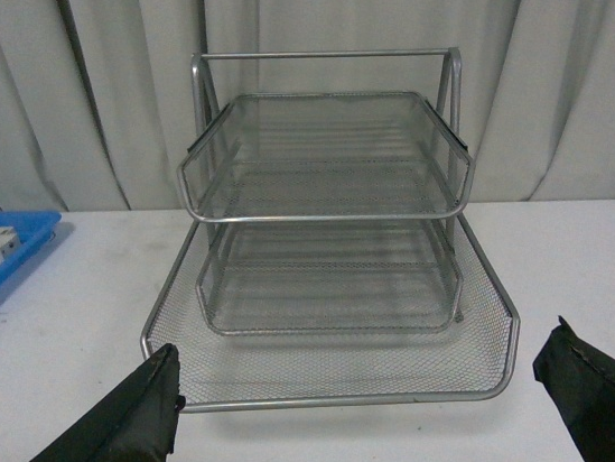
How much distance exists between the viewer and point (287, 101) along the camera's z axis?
0.67 m

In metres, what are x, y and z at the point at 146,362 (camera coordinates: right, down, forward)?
(-0.032, 0.026, 0.088)

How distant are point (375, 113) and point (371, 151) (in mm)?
61

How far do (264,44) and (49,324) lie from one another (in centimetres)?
45.5

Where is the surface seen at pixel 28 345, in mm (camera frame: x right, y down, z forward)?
(-315, 130, 495)

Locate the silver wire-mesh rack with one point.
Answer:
[329,211]

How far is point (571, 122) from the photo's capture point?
66.1 cm

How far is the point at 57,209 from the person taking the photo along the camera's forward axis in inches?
29.74

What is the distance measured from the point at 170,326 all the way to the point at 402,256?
0.36 m

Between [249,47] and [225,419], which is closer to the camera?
[225,419]

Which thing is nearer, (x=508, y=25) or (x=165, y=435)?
(x=165, y=435)

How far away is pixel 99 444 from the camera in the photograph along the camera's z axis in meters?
0.07

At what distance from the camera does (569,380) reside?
0.09 meters

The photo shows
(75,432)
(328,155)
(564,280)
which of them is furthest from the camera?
(328,155)

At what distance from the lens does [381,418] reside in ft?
1.30

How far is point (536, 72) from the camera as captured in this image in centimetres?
62.7

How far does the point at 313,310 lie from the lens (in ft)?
1.74
